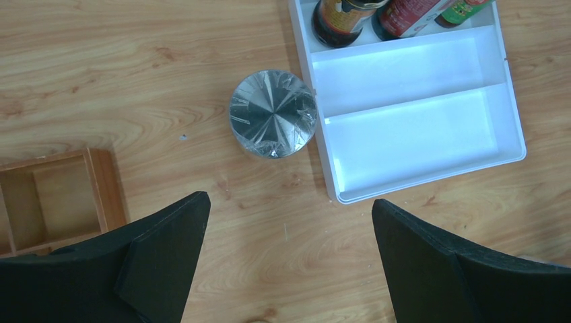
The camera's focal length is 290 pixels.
Is the silver-lidded jar inside 230 millimetres of the manipulator's finger tips?
A) Yes
B) No
A
Is the target, the wooden organizer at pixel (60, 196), left or right of where the fingers are?
A) right
B) left
B
Depth to the wooden organizer, please.
A) 335 millimetres
B) 158 millimetres
C) 1506 millimetres
D) 710 millimetres
A
